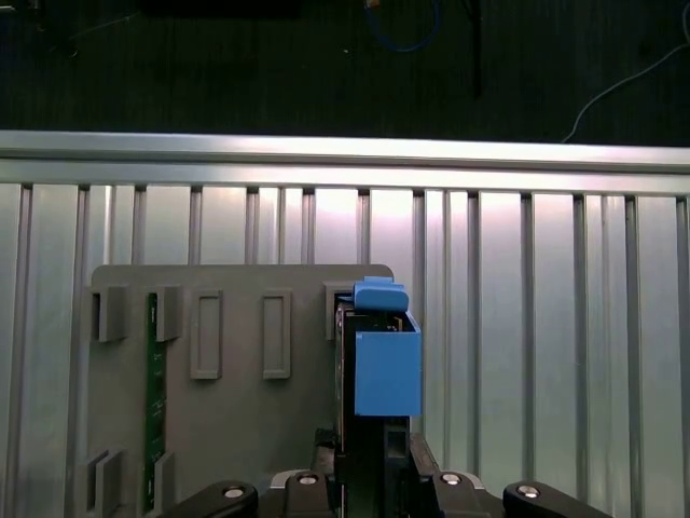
- Is the camera closer to pixel x=442, y=457 than to pixel x=601, y=44? Write 1 for yes and 0 for no.
- 1
- i need the depth for the green memory stick at pixel x=154, y=400
Give it in mm.
- 267 mm.
- How far away from the viewer does pixel x=272, y=403 sit, in mm?
- 285 mm.
- The green memory stick at pixel x=154, y=400 and pixel x=272, y=403: distance, in mm?
- 74 mm.
